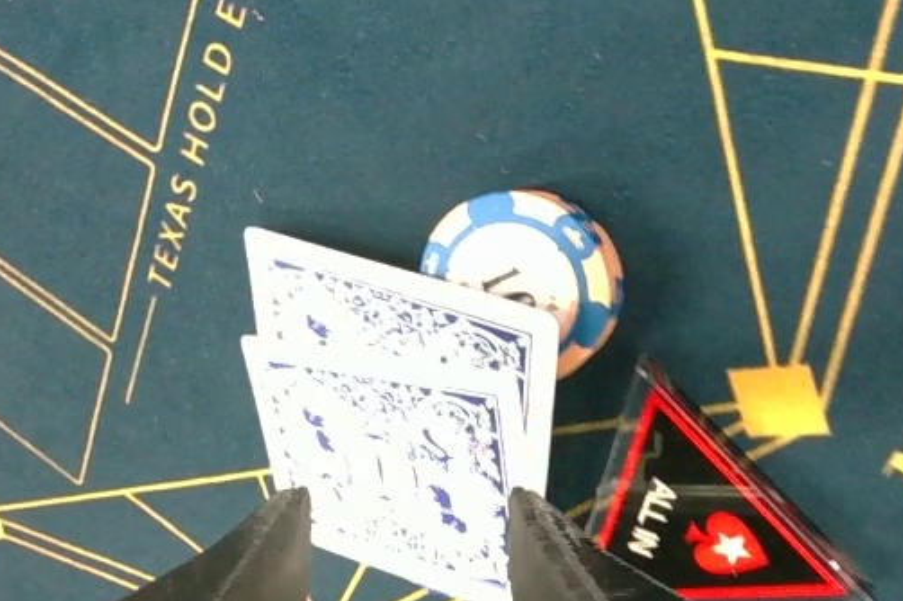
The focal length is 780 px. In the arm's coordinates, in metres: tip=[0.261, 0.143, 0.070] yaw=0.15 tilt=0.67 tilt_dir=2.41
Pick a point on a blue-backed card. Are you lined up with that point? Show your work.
Blue-backed card: pixel (394, 432)
Where the gripper would land if it went straight down: (480, 477)
Error right in the picture ≈ -0.024 m
Error up in the picture ≈ 0.006 m
Picture right, in the arm's axes = (cos(yaw), sin(yaw)) = (cos(0.15), sin(0.15)) = (0.989, 0.149)
Picture up, in the arm's axes = (-sin(yaw), cos(yaw)) = (-0.149, 0.989)
Move = error right · picture right + error up · picture up = -0.024 · (0.989, 0.149) + 0.006 · (-0.149, 0.989) = (-0.025, 0.002) m
Target = tip + move = (0.261, 0.143) + (-0.025, 0.002) = (0.236, 0.145) m
Distance to move = √((-0.025)² + 0.002²) = 0.025 m
Lined up (within 0.02 m)? 0.025 ≥ 0.02, so no
